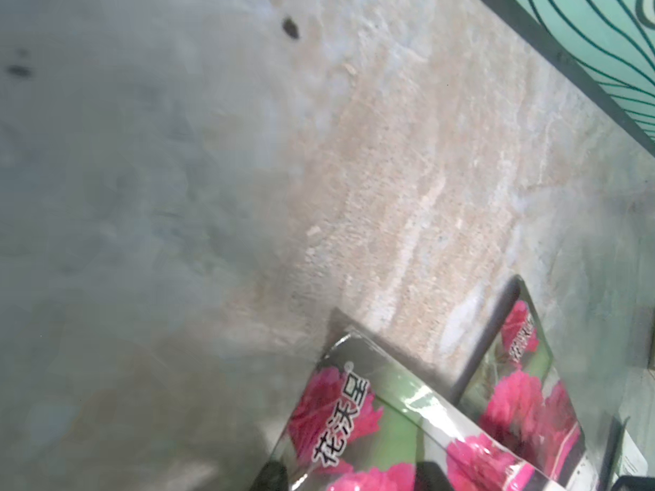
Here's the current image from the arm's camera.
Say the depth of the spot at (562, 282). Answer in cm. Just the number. 20.0
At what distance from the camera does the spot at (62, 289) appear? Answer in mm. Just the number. 76
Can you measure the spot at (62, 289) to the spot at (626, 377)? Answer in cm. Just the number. 36.3
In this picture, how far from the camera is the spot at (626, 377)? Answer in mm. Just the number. 267
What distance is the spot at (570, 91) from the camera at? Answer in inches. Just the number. 8.3
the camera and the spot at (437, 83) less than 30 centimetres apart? Yes
